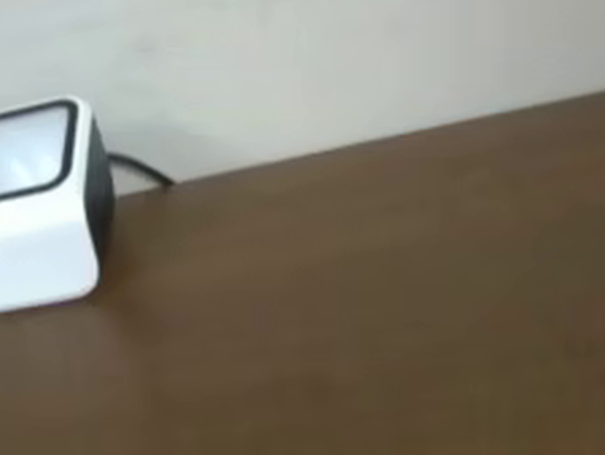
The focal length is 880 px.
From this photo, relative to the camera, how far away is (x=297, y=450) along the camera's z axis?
359mm

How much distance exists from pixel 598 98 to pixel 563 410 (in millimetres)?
313

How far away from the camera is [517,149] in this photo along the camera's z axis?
56.8cm

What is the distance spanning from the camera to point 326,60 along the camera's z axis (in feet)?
1.986

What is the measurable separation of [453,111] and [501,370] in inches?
11.09

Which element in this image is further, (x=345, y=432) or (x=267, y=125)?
(x=267, y=125)

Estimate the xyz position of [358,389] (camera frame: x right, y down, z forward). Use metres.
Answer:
(0.024, 0.071, 0.388)

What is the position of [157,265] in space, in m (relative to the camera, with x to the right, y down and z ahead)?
(-0.090, 0.023, 0.529)

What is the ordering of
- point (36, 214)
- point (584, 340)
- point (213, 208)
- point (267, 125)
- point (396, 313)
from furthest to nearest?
1. point (267, 125)
2. point (213, 208)
3. point (36, 214)
4. point (396, 313)
5. point (584, 340)

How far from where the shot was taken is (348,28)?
59.6 cm

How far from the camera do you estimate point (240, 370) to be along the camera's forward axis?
41.7cm

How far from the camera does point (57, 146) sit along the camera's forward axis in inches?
20.68

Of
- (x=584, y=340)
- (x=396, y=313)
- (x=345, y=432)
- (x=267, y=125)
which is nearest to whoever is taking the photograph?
(x=345, y=432)

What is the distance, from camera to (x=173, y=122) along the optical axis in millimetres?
617

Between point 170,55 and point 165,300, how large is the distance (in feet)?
0.630

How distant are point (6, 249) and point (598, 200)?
328 millimetres

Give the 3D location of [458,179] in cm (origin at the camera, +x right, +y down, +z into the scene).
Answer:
(9.2, -2.9, 54.7)

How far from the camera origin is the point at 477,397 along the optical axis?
14.55 inches

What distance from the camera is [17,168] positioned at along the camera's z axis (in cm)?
52.0

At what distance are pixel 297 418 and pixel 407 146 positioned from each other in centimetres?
27.6

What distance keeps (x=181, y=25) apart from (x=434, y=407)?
1.089 feet

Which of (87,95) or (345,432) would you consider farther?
(87,95)
